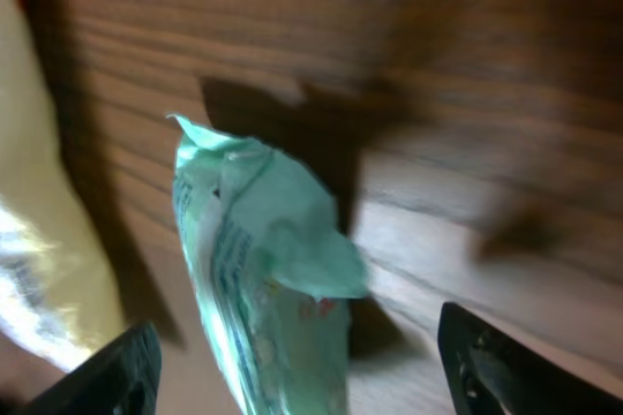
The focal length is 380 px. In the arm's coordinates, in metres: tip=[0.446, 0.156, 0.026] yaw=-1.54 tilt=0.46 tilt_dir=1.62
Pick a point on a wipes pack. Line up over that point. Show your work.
Wipes pack: pixel (276, 269)
Going straight down, the gripper lands at: (288, 340)
Error right in the image ≈ -0.005 m
Error up in the image ≈ 0.018 m
Image right, in the arm's axes = (cos(yaw), sin(yaw)) = (cos(-1.54), sin(-1.54)) = (0.031, -1.000)
Image up, in the arm's axes = (-sin(yaw), cos(yaw)) = (1.000, 0.031)
Move = error right × image right + error up × image up = -0.005 × (0.031, -1.000) + 0.018 × (1.000, 0.031) = (0.018, 0.006) m
New position = tip + move = (0.446, 0.156) + (0.018, 0.006) = (0.464, 0.162) m
Distance to move = √(0.018² + 0.006²) = 0.019 m
Already lined up (within 0.02 m)? 0.019 < 0.02, so yes
